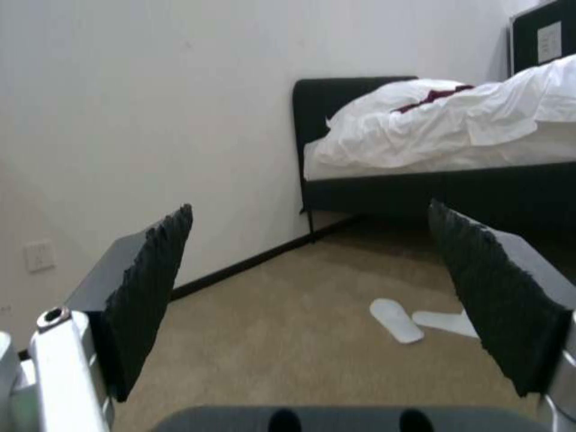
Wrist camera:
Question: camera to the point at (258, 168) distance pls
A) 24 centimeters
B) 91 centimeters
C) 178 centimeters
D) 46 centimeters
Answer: C

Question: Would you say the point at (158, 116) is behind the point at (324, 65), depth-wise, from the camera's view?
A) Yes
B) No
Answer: B

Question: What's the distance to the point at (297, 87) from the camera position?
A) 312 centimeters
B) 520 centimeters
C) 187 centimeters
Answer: C

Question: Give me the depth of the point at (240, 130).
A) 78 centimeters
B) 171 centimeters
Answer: B

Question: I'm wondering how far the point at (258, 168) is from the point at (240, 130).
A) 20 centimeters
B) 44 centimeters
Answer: A

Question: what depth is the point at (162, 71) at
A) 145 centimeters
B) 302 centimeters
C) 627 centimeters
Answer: A

